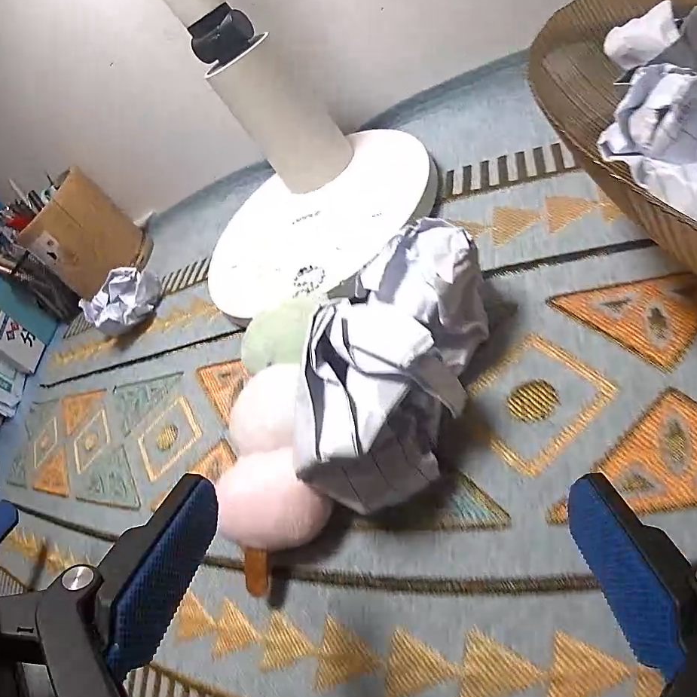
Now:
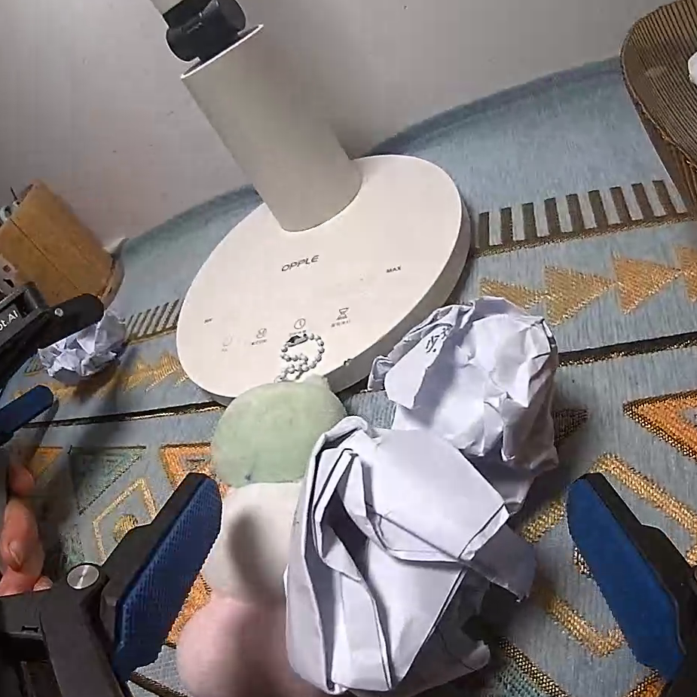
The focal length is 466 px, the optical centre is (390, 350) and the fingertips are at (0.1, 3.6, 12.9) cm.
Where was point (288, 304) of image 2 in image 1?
[297, 247]
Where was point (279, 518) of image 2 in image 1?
[290, 384]
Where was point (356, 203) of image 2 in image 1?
[350, 168]
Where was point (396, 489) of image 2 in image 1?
[364, 331]
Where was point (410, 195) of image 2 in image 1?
[390, 159]
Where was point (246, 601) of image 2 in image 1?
[263, 450]
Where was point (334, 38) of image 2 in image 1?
[326, 37]
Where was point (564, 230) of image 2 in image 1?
[511, 179]
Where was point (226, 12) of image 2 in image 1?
[238, 24]
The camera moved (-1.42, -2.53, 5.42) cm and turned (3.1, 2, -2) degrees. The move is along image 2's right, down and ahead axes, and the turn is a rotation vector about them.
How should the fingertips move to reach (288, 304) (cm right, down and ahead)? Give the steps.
In image 1: (297, 247)
Lens distortion: too large to triangulate
Depth by eye ≈ 19.6 cm
Right of the camera = (x - centre x) * depth / focal length = (288 - 390) * 19.6 / 466 = -4.3 cm
Down from the camera = (y - centre y) * depth / focal length = (304 - 350) * 19.6 / 466 = -1.9 cm
Offset = (right, down, depth) - fingertips = (-4.3, -1.9, 19.6) - (0.1, 3.6, 12.9) = (-4.4, -5.5, 6.7) cm
Between the fingers? no
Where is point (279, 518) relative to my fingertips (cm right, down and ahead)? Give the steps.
In image 1: (290, 384)
Lens distortion: too large to triangulate
Depth by eye ≈ 12.0 cm
Right of the camera ≈ -3.1 cm
Down from the camera ≈ 4.6 cm
Offset = (right, down, depth) - fingertips = (-3.1, 4.6, 12.0) - (0.1, 3.6, 12.9) = (-3.2, 1.0, -0.9) cm
Between the fingers? maybe
